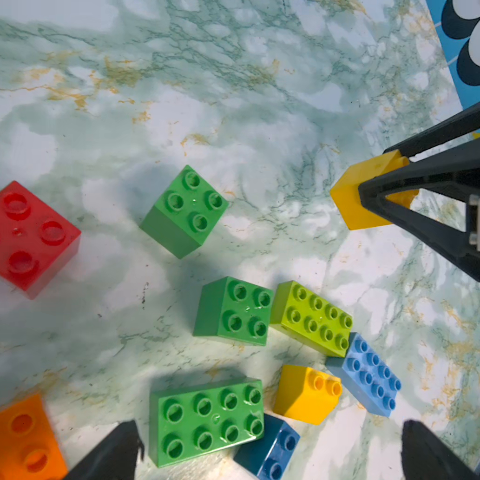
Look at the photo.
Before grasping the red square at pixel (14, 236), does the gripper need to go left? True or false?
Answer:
True
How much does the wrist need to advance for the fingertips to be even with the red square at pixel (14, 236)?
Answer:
Approx. 5.6 centimetres
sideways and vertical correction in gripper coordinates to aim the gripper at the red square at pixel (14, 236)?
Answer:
10.2 centimetres to the left and 4.0 centimetres up
